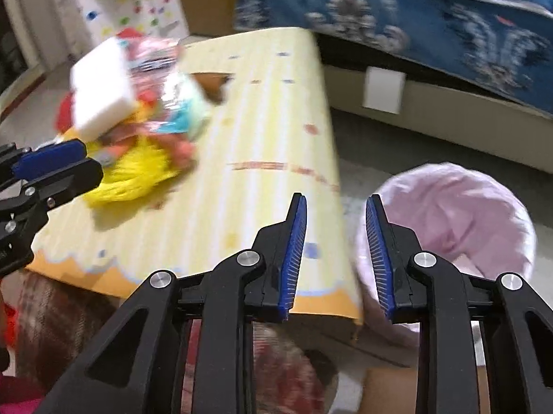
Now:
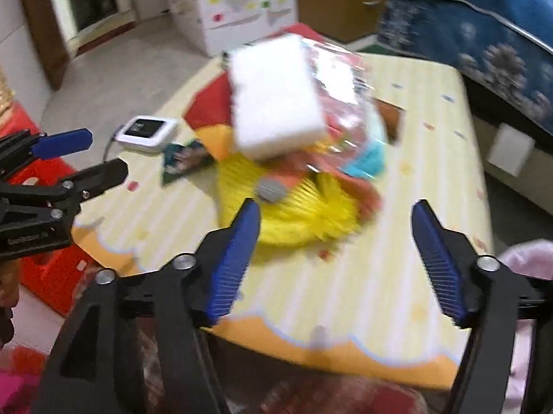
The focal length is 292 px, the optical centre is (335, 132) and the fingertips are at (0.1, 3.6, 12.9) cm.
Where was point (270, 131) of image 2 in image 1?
[91, 113]
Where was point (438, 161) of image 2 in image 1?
[259, 108]
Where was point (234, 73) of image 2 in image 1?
[74, 81]
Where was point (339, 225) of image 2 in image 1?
[157, 175]
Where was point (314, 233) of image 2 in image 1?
[140, 186]
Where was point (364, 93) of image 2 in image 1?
[174, 67]
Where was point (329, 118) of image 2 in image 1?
[142, 93]
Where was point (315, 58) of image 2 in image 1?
[133, 51]
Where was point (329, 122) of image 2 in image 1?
[142, 96]
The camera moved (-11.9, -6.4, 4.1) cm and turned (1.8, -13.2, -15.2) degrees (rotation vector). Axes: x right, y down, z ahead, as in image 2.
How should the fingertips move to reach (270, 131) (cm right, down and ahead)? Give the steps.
Match in image 1: (91, 113)
Lens distortion: too large to triangulate
Depth: about 21.2 cm
Right of the camera: about -4.9 cm
Down from the camera: about -0.1 cm
Offset = (right, down, depth) - fingertips = (-4.9, -0.1, 21.2) - (0.1, 3.6, 12.9) = (-5.0, -3.7, 8.3) cm
Would the fingertips close on that exact spot? no
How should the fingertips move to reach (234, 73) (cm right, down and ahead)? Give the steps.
Match in image 1: (74, 81)
Lens distortion: too large to triangulate
Depth: about 23.9 cm
Right of the camera: about -8.8 cm
Down from the camera: about -5.1 cm
Offset = (right, down, depth) - fingertips = (-8.8, -5.1, 23.9) - (0.1, 3.6, 12.9) = (-8.9, -8.7, 11.0) cm
Would the fingertips close on that exact spot? no
